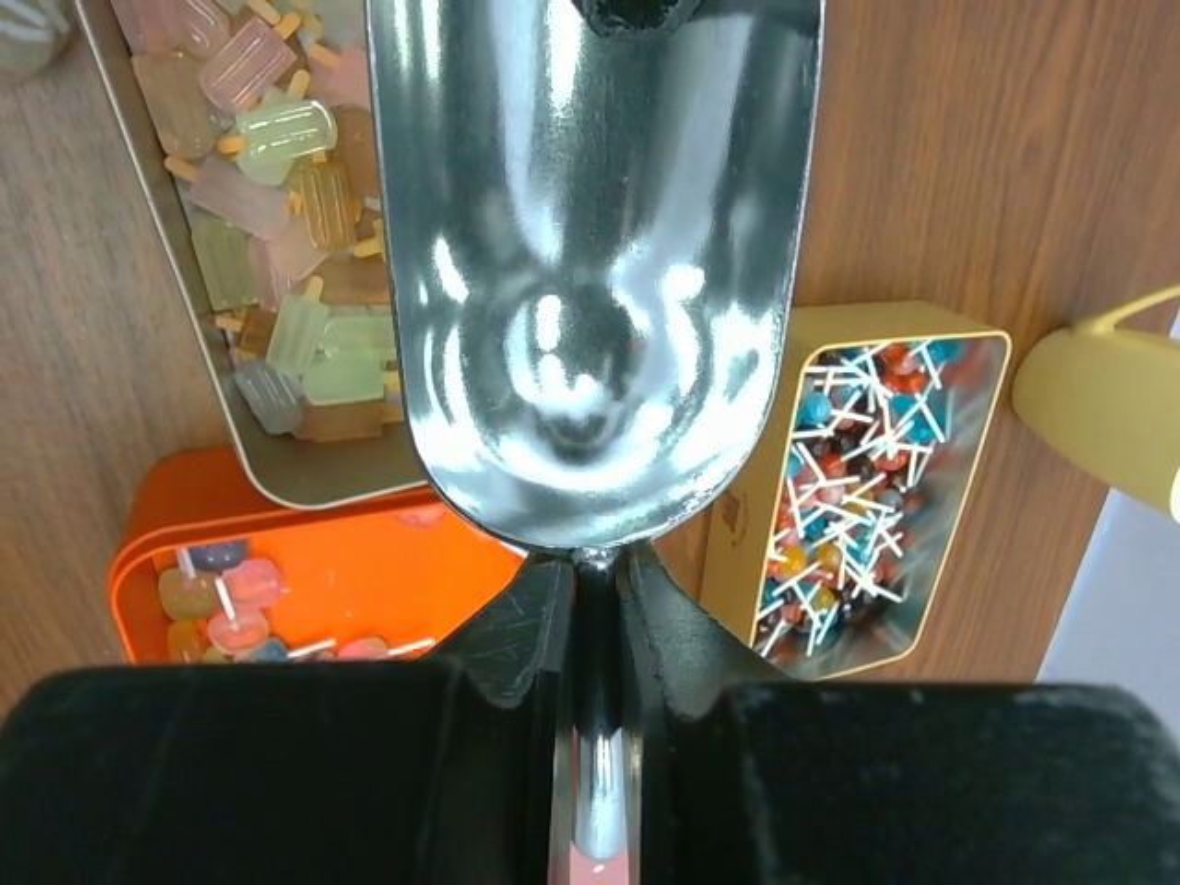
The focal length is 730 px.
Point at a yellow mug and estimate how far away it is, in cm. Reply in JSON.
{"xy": [1096, 388], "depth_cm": 36.6}
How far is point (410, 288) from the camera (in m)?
0.10
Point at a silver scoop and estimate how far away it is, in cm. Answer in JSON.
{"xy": [592, 201], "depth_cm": 9.5}
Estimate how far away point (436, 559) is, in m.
0.32
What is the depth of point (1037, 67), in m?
0.32
